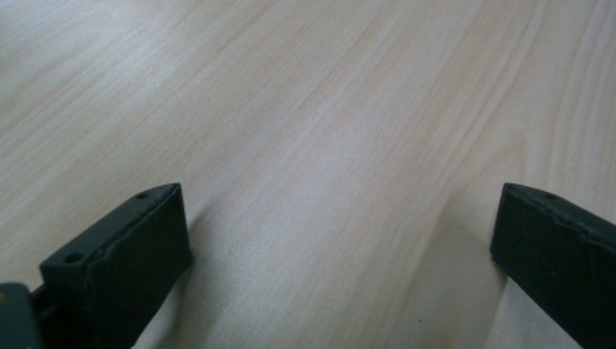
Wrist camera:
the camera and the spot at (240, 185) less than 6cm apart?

no

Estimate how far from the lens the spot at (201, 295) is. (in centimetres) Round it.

~9cm

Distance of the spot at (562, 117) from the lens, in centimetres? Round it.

~12cm

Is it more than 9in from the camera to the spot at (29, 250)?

no

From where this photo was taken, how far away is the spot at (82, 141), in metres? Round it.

~0.12m

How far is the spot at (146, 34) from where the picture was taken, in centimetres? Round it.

~14cm

